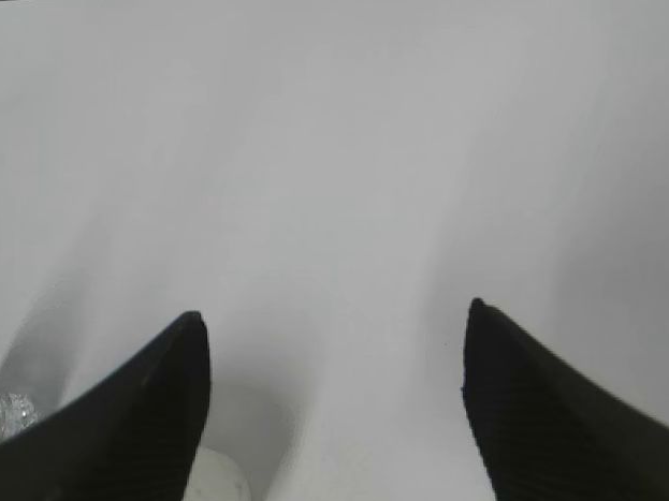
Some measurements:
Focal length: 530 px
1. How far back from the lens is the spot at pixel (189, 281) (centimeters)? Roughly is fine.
That's 34 centimeters.
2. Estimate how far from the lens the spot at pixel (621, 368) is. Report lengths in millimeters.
That's 237 millimeters.
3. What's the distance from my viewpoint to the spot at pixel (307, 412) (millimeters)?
Roughly 286 millimeters from the viewpoint.
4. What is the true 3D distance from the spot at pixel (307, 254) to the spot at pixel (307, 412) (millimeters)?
That's roughly 89 millimeters.
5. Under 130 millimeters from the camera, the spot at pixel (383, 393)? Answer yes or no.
No
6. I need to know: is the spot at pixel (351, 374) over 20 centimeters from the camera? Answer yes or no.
Yes
